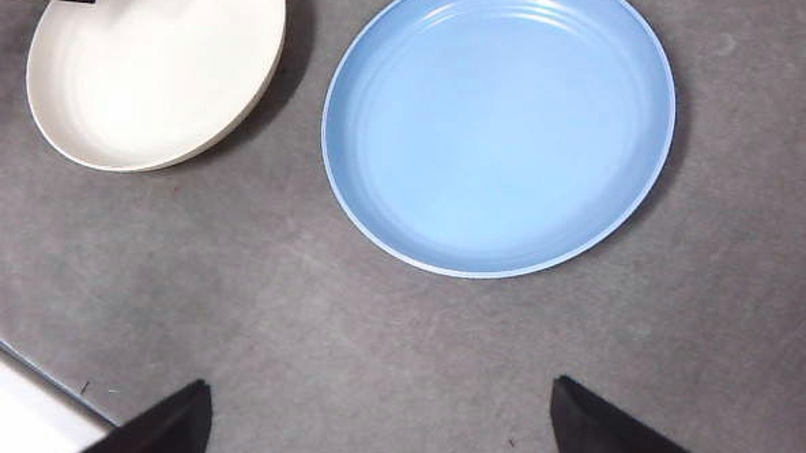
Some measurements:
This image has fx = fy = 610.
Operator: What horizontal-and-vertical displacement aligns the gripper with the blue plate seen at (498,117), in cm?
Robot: 7.2 cm right / 1.2 cm up.
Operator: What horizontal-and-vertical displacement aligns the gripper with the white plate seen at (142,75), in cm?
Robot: 17.4 cm left / 2.9 cm up.
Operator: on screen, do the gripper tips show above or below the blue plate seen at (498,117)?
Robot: Below.
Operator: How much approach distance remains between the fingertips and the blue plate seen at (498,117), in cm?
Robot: 27.6 cm.
